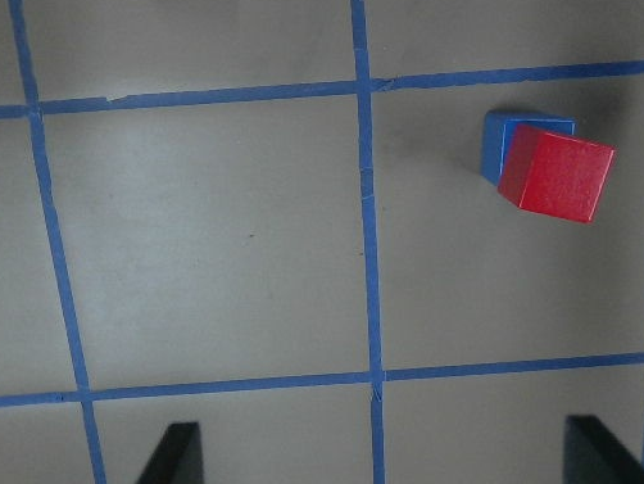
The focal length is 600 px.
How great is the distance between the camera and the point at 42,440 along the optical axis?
1.722 ft

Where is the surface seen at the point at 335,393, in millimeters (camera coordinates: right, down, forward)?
(12, 128, 513)

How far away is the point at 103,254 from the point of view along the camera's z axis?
476 millimetres

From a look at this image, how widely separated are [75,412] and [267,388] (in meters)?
0.17

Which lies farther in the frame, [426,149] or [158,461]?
[426,149]

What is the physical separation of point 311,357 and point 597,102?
30.2 centimetres

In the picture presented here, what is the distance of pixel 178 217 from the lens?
0.47 metres

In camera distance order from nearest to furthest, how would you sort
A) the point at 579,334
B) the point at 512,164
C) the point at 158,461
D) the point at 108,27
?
the point at 158,461 < the point at 512,164 < the point at 108,27 < the point at 579,334

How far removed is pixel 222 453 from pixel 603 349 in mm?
338

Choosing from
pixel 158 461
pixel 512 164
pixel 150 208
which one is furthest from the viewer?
pixel 150 208

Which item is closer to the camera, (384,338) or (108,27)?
(108,27)

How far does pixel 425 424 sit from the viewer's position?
52.1 centimetres

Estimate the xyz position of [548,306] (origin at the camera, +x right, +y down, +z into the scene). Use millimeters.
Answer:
(187, 53, 490)

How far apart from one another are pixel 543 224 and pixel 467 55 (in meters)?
0.15

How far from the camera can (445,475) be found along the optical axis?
1.760 feet

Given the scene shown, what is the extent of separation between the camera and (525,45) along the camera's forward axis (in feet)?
1.41

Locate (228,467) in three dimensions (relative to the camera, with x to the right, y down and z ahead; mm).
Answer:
(-81, 198, 533)

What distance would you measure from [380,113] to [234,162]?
0.12 m

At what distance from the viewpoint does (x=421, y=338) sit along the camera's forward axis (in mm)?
498

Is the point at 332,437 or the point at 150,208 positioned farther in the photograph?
the point at 332,437

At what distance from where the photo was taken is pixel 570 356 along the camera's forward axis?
0.50 meters

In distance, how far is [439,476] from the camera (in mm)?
537

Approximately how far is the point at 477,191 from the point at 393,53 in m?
0.12
